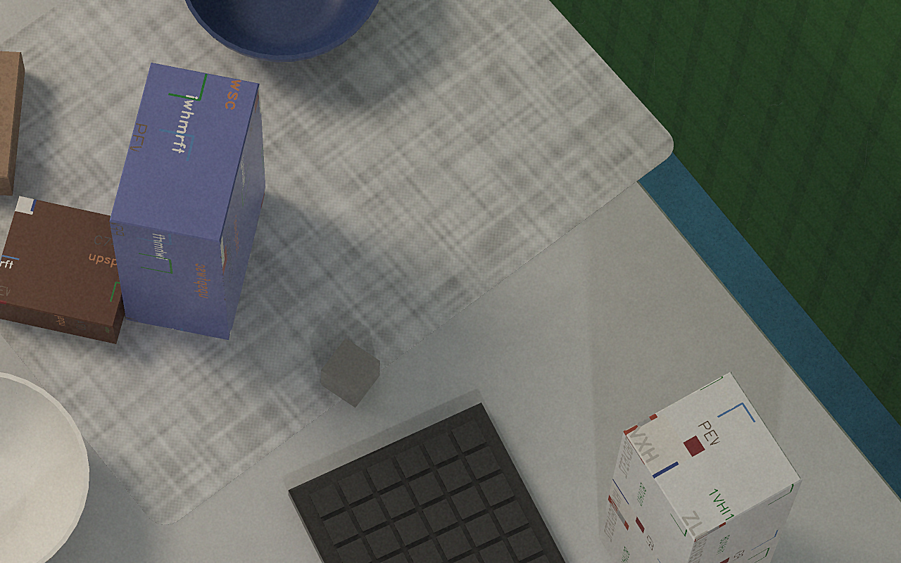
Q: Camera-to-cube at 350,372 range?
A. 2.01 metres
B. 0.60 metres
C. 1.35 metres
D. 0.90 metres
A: A
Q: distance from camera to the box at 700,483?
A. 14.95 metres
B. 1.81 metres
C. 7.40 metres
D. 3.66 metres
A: B
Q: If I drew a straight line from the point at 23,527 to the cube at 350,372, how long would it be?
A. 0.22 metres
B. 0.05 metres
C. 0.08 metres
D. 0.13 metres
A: A
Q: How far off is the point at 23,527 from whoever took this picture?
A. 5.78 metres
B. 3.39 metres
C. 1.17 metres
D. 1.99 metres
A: D
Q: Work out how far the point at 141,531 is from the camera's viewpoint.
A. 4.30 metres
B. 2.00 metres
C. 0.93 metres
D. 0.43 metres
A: B
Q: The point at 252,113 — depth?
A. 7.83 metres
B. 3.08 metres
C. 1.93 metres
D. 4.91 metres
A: C
